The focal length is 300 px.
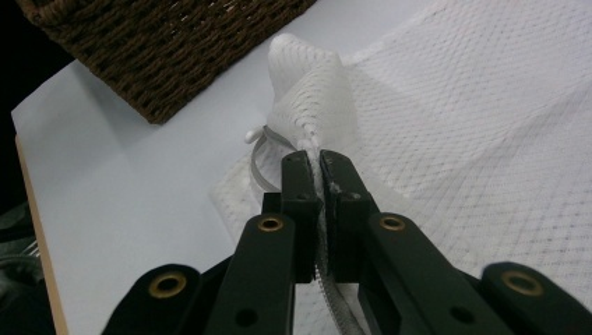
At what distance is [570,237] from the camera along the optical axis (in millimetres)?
153

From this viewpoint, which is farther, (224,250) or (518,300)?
(224,250)

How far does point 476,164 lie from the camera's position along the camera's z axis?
186mm

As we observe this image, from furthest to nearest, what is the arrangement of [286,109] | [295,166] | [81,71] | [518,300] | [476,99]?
[81,71]
[476,99]
[286,109]
[295,166]
[518,300]

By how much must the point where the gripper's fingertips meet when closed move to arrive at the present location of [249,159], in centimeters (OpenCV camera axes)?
(-4.5, -1.2, 12.4)

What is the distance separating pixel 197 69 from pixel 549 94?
0.275 metres

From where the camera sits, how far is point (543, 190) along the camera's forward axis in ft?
0.551

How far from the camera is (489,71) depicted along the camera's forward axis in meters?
0.216

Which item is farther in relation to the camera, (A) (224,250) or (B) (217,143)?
(B) (217,143)

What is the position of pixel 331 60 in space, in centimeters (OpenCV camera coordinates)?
(2.2, -6.4, 18.2)

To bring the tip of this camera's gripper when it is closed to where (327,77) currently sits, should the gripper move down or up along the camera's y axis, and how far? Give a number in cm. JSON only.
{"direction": "up", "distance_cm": 5.7}

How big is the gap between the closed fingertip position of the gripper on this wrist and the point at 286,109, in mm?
58

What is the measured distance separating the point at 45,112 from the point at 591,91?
1.784 feet

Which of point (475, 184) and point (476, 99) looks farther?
point (476, 99)

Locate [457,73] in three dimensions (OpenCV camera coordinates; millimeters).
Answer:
(120, -70, 223)

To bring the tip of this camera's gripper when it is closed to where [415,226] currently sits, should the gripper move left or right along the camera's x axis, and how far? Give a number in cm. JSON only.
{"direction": "right", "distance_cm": 1.9}

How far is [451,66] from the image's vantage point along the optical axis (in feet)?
0.748

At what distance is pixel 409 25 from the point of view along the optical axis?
10.32 inches

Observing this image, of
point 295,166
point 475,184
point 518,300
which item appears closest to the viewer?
point 518,300

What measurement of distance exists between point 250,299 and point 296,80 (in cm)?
14.8

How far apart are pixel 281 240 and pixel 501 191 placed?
0.163 metres

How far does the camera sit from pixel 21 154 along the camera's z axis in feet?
1.192

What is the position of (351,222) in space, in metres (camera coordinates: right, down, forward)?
(0.014, 0.014, 0.078)

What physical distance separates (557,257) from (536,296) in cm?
13.5

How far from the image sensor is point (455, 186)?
183mm

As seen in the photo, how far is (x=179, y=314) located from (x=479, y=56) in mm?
258

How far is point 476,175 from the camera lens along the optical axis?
183 mm
